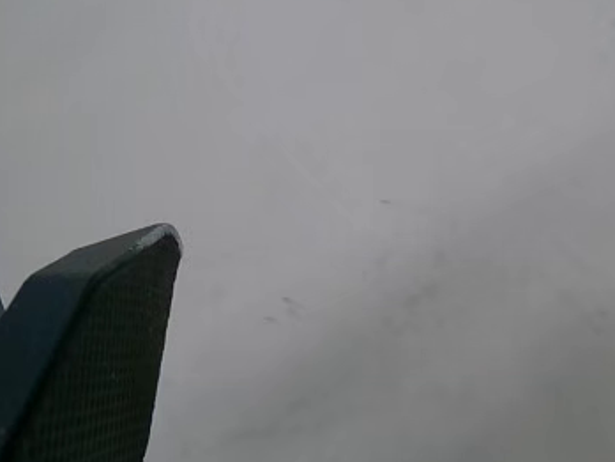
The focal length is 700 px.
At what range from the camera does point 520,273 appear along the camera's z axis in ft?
0.51

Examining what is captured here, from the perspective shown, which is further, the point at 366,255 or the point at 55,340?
the point at 366,255

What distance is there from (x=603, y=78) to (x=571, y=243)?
46 millimetres

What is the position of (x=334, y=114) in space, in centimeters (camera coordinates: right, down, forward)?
(0.8, -3.3, 19.2)

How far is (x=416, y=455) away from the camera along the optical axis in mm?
148

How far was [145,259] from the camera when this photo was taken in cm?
8.8

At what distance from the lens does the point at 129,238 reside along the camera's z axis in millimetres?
92

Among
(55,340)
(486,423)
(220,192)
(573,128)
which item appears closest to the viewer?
(55,340)

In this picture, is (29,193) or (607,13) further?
(29,193)

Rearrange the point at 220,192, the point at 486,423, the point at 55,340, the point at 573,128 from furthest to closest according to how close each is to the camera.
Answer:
the point at 220,192 → the point at 573,128 → the point at 486,423 → the point at 55,340

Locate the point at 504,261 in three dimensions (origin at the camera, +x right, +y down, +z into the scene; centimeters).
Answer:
(4.6, 0.7, 15.9)

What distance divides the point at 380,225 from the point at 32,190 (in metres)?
0.11

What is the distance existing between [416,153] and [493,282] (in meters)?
0.04

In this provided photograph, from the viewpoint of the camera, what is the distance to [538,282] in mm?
154

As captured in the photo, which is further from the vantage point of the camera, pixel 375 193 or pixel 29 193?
pixel 29 193

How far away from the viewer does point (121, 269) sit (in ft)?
0.26

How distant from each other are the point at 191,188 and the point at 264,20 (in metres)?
0.06

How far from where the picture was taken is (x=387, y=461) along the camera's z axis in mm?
149

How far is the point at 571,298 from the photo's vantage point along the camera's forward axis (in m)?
0.15

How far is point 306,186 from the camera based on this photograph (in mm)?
185

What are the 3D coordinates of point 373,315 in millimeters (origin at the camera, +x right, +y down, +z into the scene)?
(16, 20, 164)

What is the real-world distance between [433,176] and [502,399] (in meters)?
0.06
